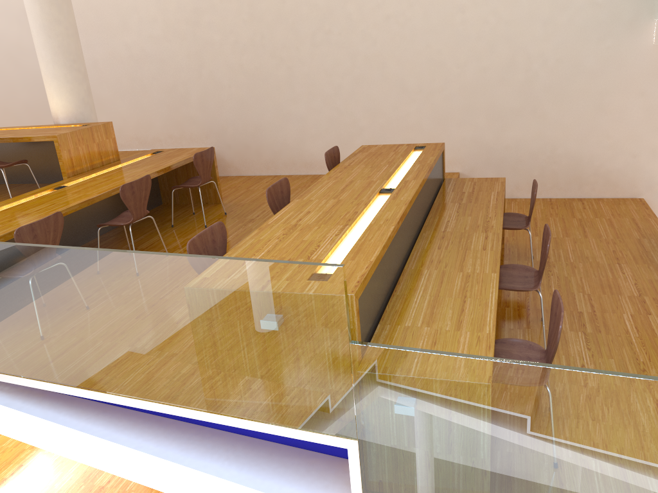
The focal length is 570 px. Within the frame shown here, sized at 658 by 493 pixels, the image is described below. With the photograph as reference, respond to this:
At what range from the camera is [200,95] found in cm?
715

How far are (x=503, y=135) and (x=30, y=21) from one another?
4.95 meters

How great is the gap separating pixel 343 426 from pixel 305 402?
18 centimetres

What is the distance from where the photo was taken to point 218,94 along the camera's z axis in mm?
7068

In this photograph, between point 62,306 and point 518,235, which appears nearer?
point 62,306

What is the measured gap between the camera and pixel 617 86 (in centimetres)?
576

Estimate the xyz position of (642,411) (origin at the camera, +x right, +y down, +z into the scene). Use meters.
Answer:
(1.02, 0.54, 1.85)

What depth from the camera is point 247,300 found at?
229 centimetres

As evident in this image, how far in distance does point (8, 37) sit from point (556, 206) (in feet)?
24.0

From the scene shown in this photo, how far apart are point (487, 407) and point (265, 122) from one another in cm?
555

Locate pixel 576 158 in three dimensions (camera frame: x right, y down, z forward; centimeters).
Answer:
(265, -94, 612)

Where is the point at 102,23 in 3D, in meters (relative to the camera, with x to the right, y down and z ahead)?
(-2.86, -2.82, 7.19)

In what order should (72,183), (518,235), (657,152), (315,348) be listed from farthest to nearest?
1. (657,152)
2. (518,235)
3. (72,183)
4. (315,348)

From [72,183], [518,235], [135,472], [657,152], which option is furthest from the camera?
[657,152]

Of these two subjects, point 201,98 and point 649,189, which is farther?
point 201,98

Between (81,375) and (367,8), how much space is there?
4946 mm

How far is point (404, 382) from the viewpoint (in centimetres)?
215

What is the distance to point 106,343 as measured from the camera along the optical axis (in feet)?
8.85

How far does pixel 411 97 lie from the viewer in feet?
21.0

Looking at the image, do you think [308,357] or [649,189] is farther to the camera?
[649,189]

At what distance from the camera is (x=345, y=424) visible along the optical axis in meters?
2.33

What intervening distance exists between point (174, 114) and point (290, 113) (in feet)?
5.26

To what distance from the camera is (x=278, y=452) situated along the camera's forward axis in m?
2.82
